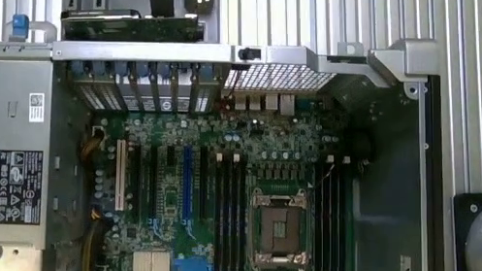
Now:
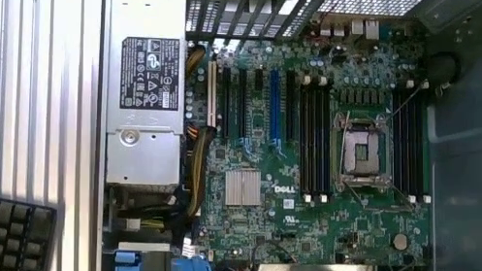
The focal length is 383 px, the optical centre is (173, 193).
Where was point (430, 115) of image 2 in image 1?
[355, 188]
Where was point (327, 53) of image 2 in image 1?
[245, 126]
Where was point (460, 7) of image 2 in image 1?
[364, 92]
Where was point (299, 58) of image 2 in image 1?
[215, 132]
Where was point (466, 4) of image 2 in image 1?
[368, 91]
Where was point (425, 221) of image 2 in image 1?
out of view
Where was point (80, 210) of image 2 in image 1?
out of view
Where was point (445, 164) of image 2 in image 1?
[365, 245]
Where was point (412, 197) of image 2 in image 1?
out of view
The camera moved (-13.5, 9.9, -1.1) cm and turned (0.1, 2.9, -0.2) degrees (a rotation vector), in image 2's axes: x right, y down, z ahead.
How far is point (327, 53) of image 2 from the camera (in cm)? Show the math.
Match in image 1: (245, 126)
Lens distortion: small
Without the rotation = (245, 126) rotated by (-0.1, -2.9, 0.2) degrees = (225, 127)
Shift in x = 225 - 327 = -102 px
Pixels from centre = 225 - 173 = 52 px
Depth = (focal length * move right - pixels from centre * move ahead) / shift = (383 * (-13.5) - 52 * (-1.1)) / (-102) = (-5170.5 - (-57.2)) / (-102) = -5113.3 / (-102) = 50.1 cm
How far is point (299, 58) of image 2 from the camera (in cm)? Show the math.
Match in image 1: (215, 132)
Lens distortion: small
Without the rotation = (215, 132) rotated by (-0.1, -2.9, 0.2) degrees = (196, 133)
Shift in x = 196 - 299 = -103 px
Pixels from centre = 196 - 173 = 23 px
Depth = (focal length * move right - pixels from centre * move ahead) / shift = (383 * (-13.5) - 23 * (-1.1)) / (-103) = (-5170.5 - (-25.3)) / (-103) = -5145.2 / (-103) = 50.0 cm
